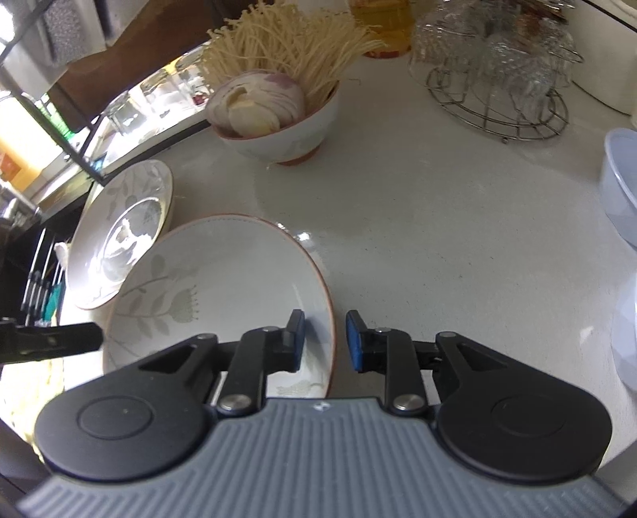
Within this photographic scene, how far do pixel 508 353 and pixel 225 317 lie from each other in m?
0.198

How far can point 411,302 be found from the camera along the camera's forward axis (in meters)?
0.187

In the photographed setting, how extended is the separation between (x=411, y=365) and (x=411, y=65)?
36.7 centimetres

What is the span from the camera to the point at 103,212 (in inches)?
11.90

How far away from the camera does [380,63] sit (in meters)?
0.331

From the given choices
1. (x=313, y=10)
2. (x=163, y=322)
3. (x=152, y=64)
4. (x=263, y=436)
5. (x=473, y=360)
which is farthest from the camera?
(x=313, y=10)

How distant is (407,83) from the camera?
296 millimetres

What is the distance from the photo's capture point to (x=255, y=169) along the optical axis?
0.927 ft

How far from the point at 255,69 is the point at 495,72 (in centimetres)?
20.1

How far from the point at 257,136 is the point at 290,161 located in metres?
0.065

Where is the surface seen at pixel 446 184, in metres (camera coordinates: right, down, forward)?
(0.101, -0.050, 0.222)

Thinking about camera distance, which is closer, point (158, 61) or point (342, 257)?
point (342, 257)

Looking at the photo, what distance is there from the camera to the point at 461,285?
0.601 ft

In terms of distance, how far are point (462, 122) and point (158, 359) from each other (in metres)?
0.300

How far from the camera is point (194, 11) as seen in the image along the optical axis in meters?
0.257

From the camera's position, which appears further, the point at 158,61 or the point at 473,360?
the point at 158,61

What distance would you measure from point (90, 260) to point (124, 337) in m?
0.164

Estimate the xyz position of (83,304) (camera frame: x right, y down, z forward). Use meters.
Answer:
(-0.245, 0.060, 0.222)

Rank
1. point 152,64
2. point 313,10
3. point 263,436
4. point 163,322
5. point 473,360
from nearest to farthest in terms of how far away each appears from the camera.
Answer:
point 263,436, point 473,360, point 163,322, point 152,64, point 313,10

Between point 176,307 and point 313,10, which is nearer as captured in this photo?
point 176,307

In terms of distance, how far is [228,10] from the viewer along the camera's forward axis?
0.270 metres

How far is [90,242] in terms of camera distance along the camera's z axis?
0.285m

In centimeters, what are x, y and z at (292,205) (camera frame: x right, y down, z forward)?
(-2.6, -3.3, 24.8)
